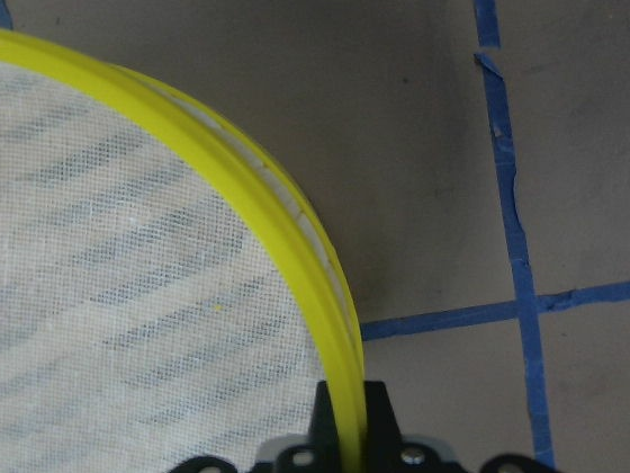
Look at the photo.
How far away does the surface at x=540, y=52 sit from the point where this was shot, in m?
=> It's 0.256 m away.
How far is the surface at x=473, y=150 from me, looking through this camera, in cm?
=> The depth is 26.6 cm.
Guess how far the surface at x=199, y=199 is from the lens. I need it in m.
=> The camera is 0.152 m from the surface at x=199, y=199.
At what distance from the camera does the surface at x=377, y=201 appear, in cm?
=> The camera is 27.4 cm from the surface at x=377, y=201.
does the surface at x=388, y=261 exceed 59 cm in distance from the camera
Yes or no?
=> no
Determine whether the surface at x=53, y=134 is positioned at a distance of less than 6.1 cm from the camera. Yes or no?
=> no
